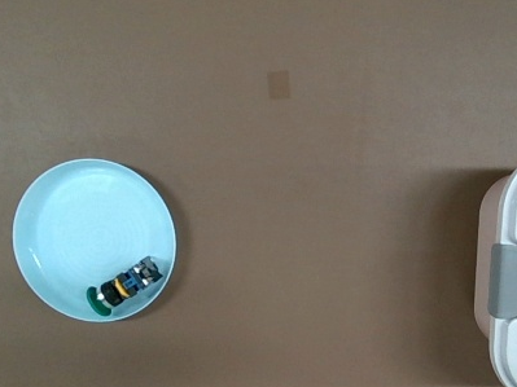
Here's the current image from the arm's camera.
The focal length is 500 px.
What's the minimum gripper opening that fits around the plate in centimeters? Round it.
19 cm

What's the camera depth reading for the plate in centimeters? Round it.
58 cm

